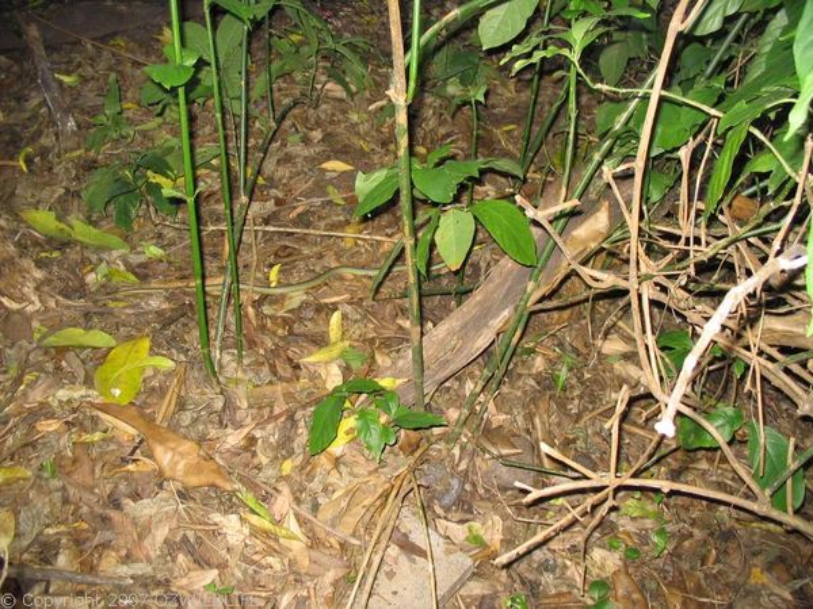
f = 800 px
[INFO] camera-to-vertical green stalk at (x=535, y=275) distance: 114 cm.
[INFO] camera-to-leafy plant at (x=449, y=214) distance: 102 cm.
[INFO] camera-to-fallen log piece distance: 127 cm.
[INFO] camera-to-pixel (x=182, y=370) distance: 131 cm.
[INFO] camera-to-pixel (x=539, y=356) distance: 146 cm.
